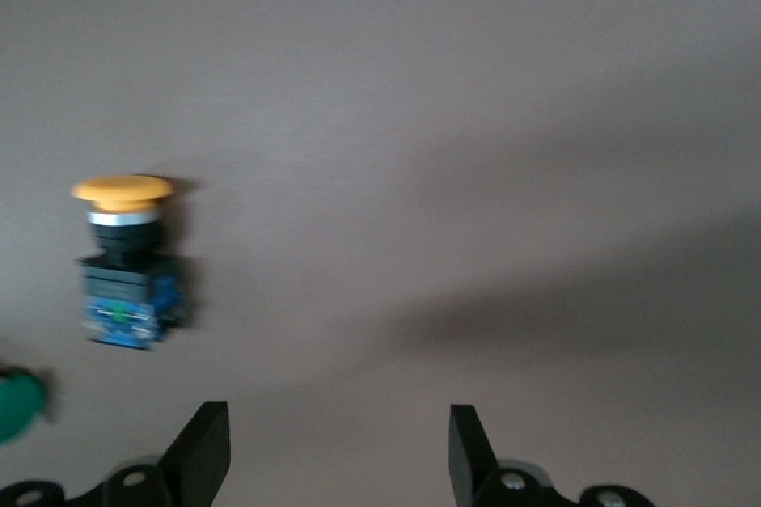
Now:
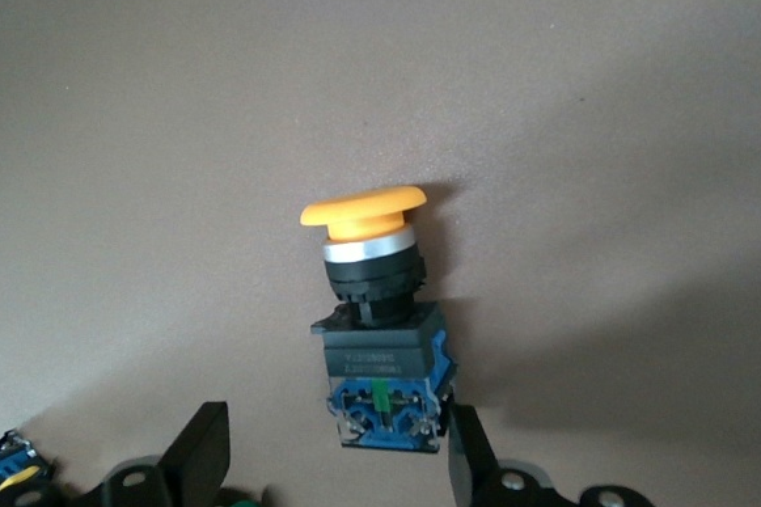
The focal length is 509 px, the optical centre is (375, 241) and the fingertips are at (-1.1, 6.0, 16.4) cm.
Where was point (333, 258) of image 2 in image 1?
[95, 221]
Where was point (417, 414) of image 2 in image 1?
[140, 326]
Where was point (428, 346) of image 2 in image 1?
[154, 286]
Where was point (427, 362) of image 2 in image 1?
[151, 295]
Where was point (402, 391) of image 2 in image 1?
[134, 311]
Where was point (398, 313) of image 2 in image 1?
[139, 261]
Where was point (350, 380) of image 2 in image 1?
[98, 299]
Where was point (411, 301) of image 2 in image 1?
[151, 255]
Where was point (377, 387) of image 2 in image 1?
[117, 306]
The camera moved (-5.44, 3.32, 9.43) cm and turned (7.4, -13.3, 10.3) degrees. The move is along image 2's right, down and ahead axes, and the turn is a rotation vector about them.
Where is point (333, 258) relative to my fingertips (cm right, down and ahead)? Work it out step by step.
Match in image 1: (95, 221)
Lens distortion: small
With the camera's turn undone = (95, 221) rotated by (-7.4, 13.3, -10.3) degrees = (238, 322)
Shift in x = 238 - 333 = -95 px
Pixels from centre = 238 - 375 = -137 px
Depth = (focal length * move right - pixels from centre * move ahead) / shift = (509 * (-5.44) - (-137) * 9.43) / (-95) = (-2768.96 - (-1291.91)) / (-95) = -1477.05 / (-95) = 15.5 cm
Right of the camera = (x - centre x) * depth / focal length = (333 - 375) * 15.5 / 509 = -1.3 cm
Down from the camera = (y - centre y) * depth / focal length = (258 - 241) * 15.5 / 509 = 0.5 cm
From the fingertips = (right, down, depth) - fingertips = (-1.3, 0.5, 15.5) - (-1.1, 6.0, 16.4) = (-0.2, -5.5, -0.9) cm
Between the fingers? no
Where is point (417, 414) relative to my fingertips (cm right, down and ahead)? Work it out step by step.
Match in image 1: (140, 326)
Lens distortion: small
With the camera's turn undone = (140, 326) rotated by (-7.4, 13.3, -10.3) degrees = (289, 416)
Shift in x = 289 - 417 = -128 px
Pixels from centre = 289 - 375 = -86 px
Depth = (focal length * move right - pixels from centre * move ahead) / shift = (509 * (-5.44) - (-86) * 9.43) / (-128) = (-2768.96 - (-810.98)) / (-128) = -1957.98 / (-128) = 15.3 cm
Right of the camera = (x - centre x) * depth / focal length = (417 - 375) * 15.3 / 509 = 1.3 cm
Down from the camera = (y - centre y) * depth / focal length = (414 - 241) * 15.3 / 509 = 5.2 cm
From the fingertips = (right, down, depth) - fingertips = (1.3, 5.2, 15.3) - (-1.1, 6.0, 16.4) = (2.4, -0.8, -1.1) cm
Between the fingers? maybe
